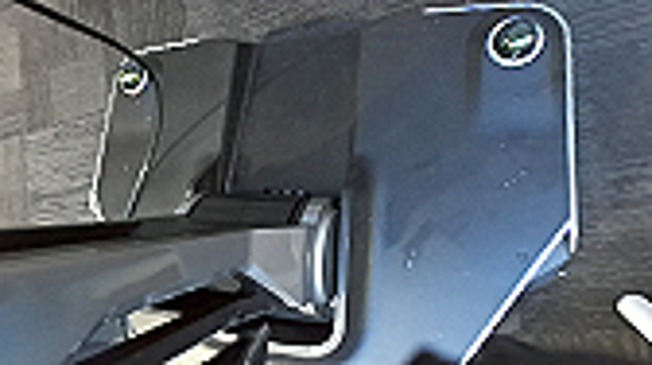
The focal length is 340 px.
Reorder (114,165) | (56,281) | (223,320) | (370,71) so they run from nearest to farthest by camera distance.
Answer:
(56,281)
(223,320)
(370,71)
(114,165)

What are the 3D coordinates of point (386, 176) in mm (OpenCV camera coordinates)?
(81, -11, 396)

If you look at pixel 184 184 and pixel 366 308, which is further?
pixel 184 184

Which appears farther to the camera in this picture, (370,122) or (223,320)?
(370,122)

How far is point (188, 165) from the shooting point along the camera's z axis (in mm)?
486

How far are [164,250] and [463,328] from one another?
1.010 ft

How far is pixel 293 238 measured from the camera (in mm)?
294

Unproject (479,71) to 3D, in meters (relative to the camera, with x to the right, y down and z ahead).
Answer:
(0.184, -0.129, 0.382)

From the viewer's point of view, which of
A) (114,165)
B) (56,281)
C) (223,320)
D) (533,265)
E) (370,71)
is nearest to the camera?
(56,281)

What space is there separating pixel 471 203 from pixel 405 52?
19.8 centimetres

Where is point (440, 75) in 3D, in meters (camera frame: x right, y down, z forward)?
(0.145, -0.129, 0.396)

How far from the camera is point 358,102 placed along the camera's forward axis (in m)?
0.422

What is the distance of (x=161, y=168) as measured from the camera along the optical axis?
0.499 metres

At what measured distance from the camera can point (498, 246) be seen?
0.349 m

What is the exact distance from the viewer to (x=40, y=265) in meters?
0.123

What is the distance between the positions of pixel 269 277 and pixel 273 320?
19.1 centimetres

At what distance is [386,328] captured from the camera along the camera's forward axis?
0.369 m

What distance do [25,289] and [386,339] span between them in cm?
33.3

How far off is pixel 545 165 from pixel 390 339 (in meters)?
0.245

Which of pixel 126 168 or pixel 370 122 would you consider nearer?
pixel 370 122

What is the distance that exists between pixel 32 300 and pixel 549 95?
0.441 m

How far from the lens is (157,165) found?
503 millimetres

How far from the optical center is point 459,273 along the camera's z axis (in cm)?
35.6
